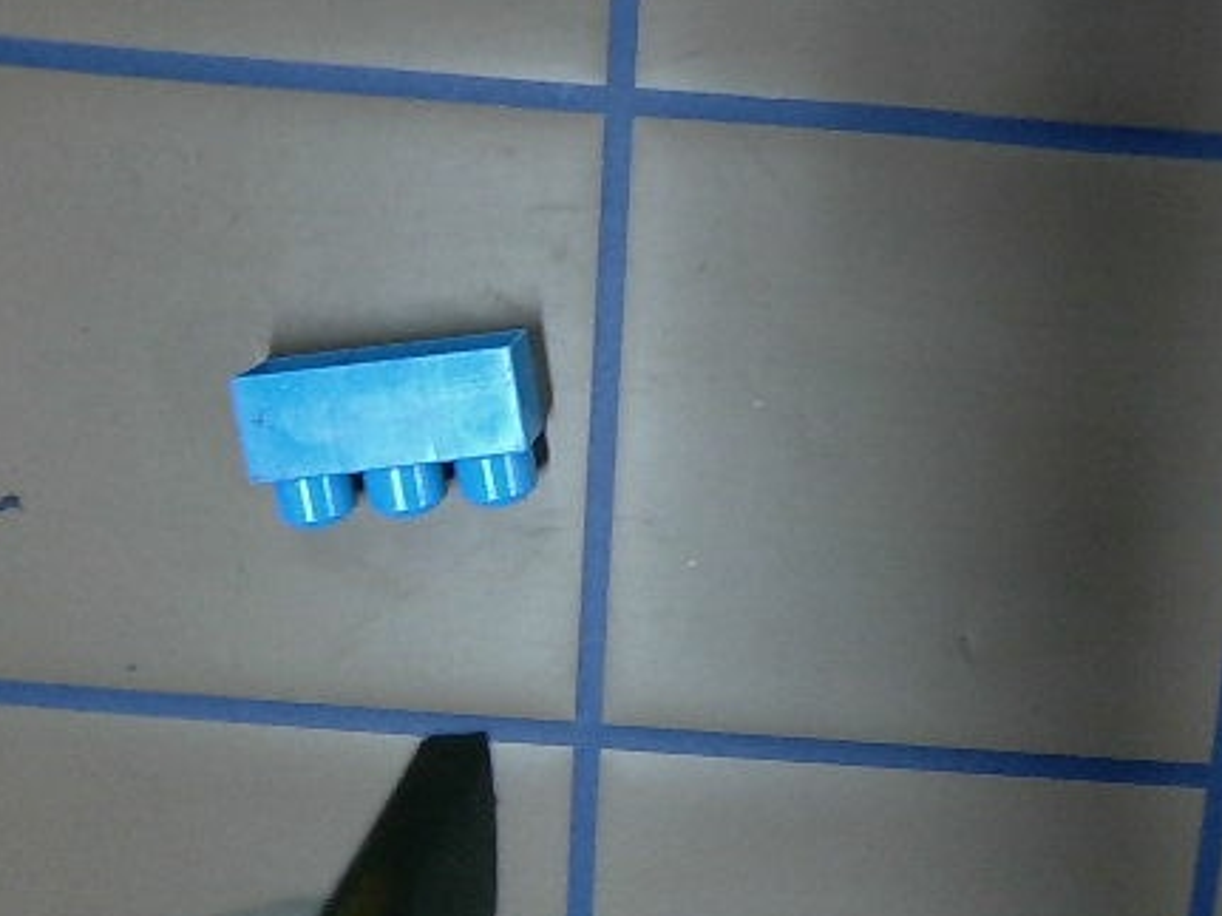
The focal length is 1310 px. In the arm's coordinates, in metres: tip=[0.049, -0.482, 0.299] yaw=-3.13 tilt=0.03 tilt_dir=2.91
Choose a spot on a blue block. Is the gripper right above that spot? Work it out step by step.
Blue block: pixel (392, 412)
Going straight down, the gripper lands at: (815, 338)
Offset right in the picture ≈ -0.143 m
Offset up in the picture ≈ -0.016 m
Picture right, in the arm's axes = (cos(yaw), sin(yaw)) = (cos(-3.13), sin(-3.13)) = (-1.000, -0.012)
Picture up, in the arm's axes = (-sin(yaw), cos(yaw)) = (0.012, -1.000)
Move = offset right × picture right + offset up × picture up = -0.143 × (-1.000, -0.012) + (-0.016) × (0.012, -1.000) = (0.143, 0.018) m
Goal = tip + move = (0.049, -0.482) + (0.143, 0.018) = (0.192, -0.464) m
Length of the move = √(0.143² + 0.018²) = 0.144 m
Lined up (within 0.02 m)? 0.144 ≥ 0.02, so no
